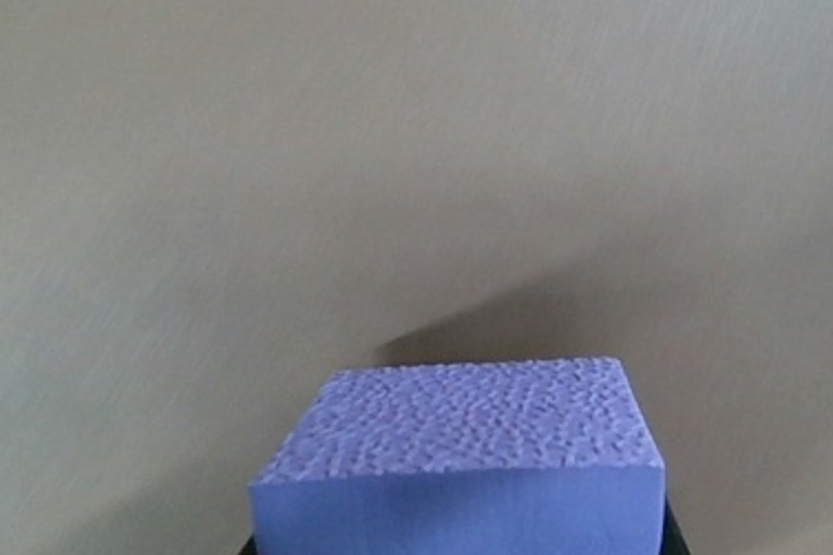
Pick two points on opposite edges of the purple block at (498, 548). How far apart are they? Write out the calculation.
Actual span ≈ 5.8 cm
Edges: (259, 548), (657, 548)
Span in pixels = 657 - 259 = 398 px
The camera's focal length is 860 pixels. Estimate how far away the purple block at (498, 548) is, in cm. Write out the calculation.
Depth = focal length · actual span / span in pixels = 860 · 5.8 / 398 = 12.5 cm
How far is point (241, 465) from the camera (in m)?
0.192
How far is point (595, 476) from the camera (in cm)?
12.2
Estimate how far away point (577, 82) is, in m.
0.184
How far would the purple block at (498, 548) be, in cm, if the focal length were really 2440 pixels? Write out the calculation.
Depth = focal length · actual span / span in pixels = 2440 · 5.8 / 398 = 35.6 cm
